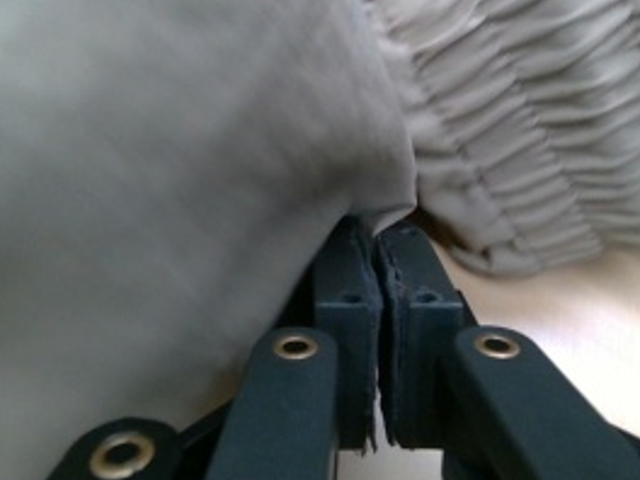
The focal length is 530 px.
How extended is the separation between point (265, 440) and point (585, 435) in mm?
33

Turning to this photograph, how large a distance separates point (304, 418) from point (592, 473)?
29mm

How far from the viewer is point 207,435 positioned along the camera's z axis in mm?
64

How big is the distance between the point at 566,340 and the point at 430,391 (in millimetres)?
67

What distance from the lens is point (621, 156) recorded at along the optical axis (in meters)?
0.120

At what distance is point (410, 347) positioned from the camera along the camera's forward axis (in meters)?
0.078

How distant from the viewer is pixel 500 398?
60mm

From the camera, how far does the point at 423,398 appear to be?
0.080 metres

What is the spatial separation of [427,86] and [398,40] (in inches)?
0.49

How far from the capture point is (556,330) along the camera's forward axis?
0.131 metres

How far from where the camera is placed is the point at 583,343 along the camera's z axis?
131mm

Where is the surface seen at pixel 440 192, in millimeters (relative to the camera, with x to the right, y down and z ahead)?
(27, -11, 119)

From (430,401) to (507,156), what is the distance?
55mm

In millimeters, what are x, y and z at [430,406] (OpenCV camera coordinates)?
(17, 25, 80)

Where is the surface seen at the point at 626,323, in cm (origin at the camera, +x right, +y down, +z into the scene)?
(7.9, 2.1, 13.5)

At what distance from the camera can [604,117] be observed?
115 mm

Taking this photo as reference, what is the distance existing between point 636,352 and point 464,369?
9.0cm

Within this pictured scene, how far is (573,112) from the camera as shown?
11.8 centimetres
